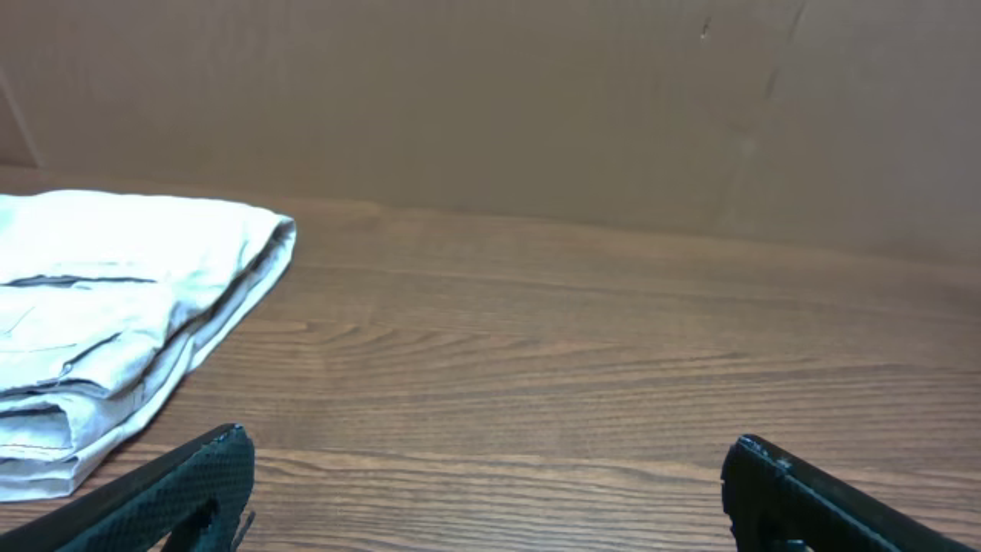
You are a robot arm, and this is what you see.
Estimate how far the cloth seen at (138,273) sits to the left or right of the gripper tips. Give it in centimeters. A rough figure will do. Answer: Should be 23 centimeters left.
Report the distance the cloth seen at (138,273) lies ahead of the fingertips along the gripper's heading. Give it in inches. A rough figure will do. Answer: Roughly 9 inches ahead of the tips.
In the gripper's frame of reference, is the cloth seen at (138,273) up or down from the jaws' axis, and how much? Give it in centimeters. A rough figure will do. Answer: The gripper should go 7 centimeters down.
